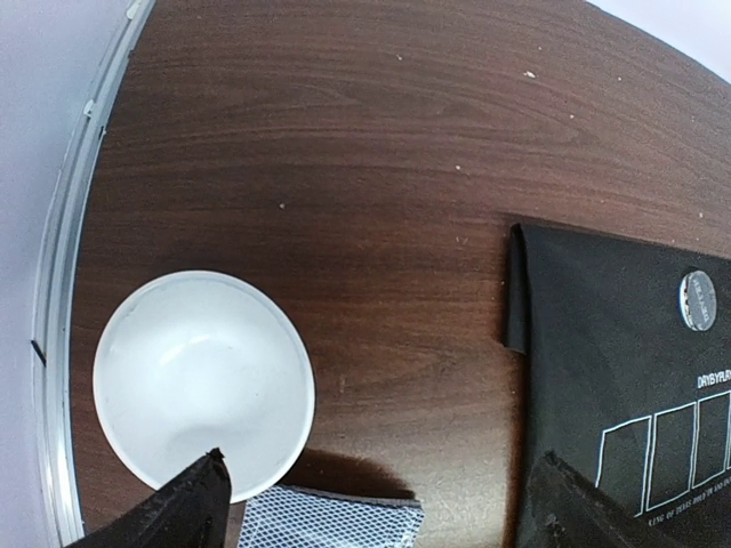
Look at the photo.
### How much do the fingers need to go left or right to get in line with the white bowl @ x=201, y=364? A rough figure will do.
left 4 inches

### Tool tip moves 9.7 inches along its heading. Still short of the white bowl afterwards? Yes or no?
no

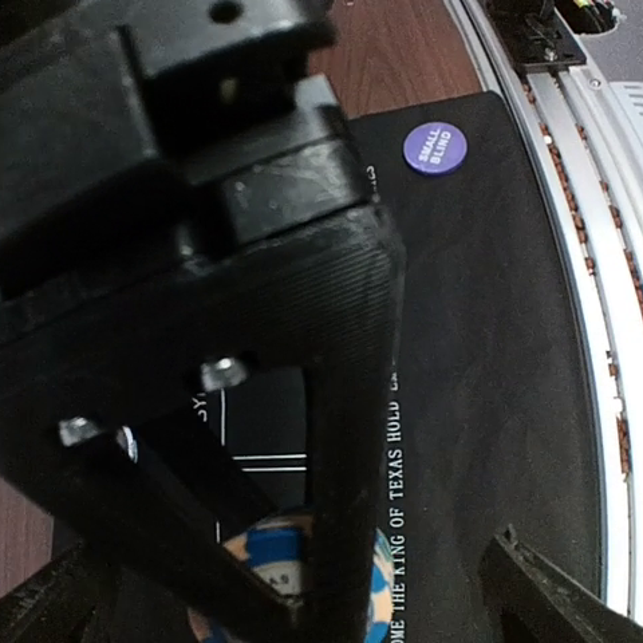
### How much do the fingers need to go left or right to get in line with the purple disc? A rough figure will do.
right 4 inches

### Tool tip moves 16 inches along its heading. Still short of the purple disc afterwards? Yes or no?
no

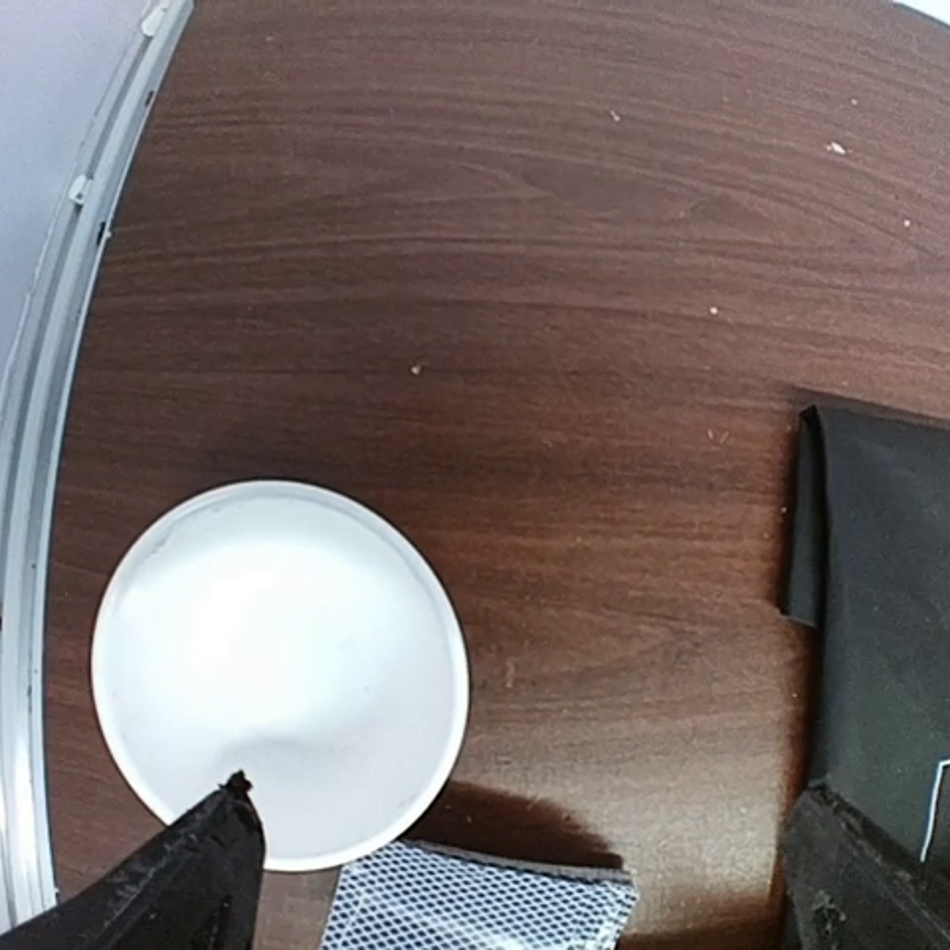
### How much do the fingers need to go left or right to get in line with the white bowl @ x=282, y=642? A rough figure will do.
left 3 inches

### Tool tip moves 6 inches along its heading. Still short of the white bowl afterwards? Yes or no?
no

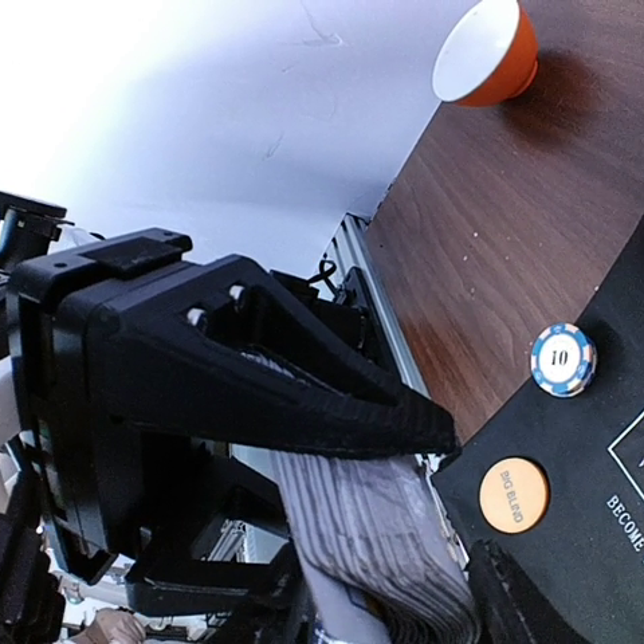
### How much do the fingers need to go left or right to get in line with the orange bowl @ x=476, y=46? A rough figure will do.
right 3 inches

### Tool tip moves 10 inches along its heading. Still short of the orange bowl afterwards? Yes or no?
yes

